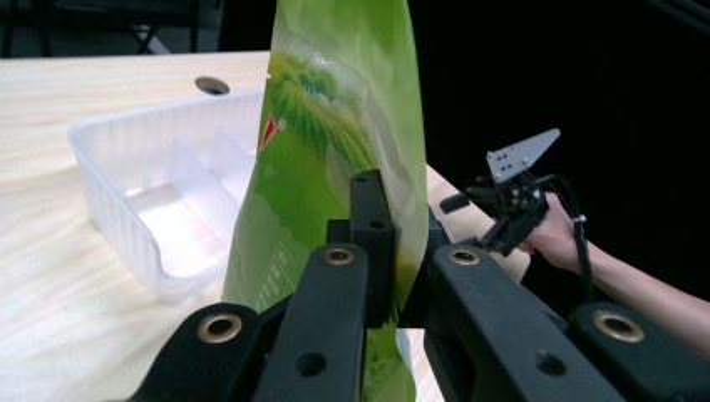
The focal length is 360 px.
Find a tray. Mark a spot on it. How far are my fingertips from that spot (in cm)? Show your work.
Where the fingertips would meet: pixel (387, 221), depth ≈ 11.2 cm
Tray: pixel (158, 193), depth ≈ 36.8 cm
Ahead = object depth − fingertip depth = 36.8 − 11.2 = 25.6 cm
Right of the fingertips ≈ -20.9 cm
Down from the fingertips ≈ -1.4 cm
Total distance = √(ahead² + right² + down²) = √(25.6² + (-20.9)² + (-1.4)²) = 33.1 cm
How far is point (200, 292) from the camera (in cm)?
31.5
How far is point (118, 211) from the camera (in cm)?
26.0
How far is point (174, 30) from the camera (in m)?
1.700
